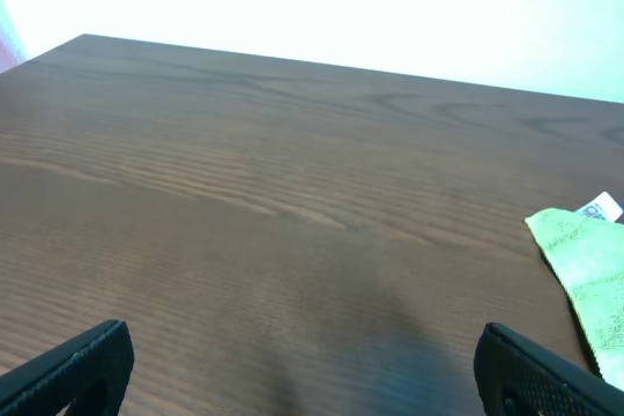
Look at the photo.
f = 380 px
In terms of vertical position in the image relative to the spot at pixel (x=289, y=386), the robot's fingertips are further up.
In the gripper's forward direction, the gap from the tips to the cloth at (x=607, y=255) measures 163 mm.
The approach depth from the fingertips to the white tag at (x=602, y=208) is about 245 mm.
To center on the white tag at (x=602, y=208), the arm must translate right.
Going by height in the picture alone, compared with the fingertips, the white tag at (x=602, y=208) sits higher.
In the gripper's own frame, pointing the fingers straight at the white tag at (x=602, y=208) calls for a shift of 285 mm right and 82 mm down.
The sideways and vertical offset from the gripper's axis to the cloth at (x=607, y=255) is 228 mm right and 81 mm down.
